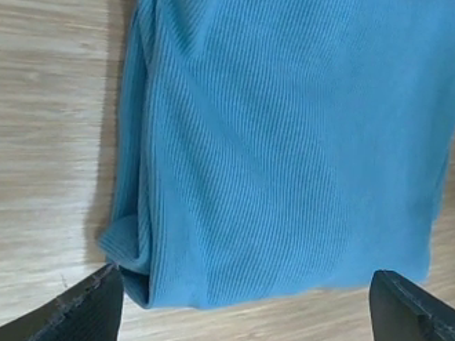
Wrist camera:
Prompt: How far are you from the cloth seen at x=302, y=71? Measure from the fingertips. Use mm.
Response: 105

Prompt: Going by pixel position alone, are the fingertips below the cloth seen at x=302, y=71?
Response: yes

